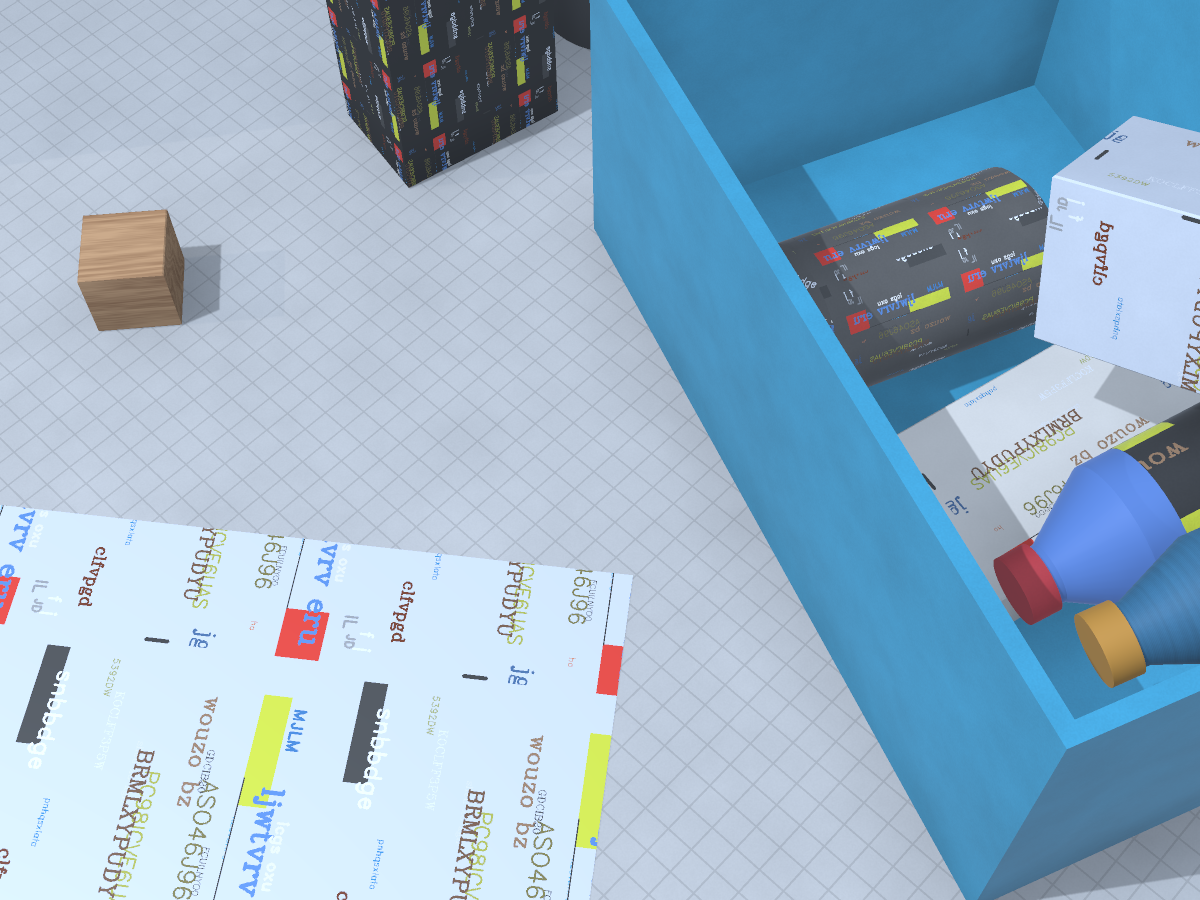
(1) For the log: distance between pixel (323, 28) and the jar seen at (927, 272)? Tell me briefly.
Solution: Somewhere around 38.3 cm.
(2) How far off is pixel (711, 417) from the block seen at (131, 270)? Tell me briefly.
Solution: roughly 28.1 cm
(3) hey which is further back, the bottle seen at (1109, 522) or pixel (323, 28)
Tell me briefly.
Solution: Pixel (323, 28).
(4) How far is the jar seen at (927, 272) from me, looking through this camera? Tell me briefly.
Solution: 75.4 cm, roughly.
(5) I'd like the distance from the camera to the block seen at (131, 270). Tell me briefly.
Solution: 80.2 cm or so.
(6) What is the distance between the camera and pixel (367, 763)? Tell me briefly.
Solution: Roughly 71.5 cm.
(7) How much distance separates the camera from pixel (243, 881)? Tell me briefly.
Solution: Its depth is about 68.9 cm.
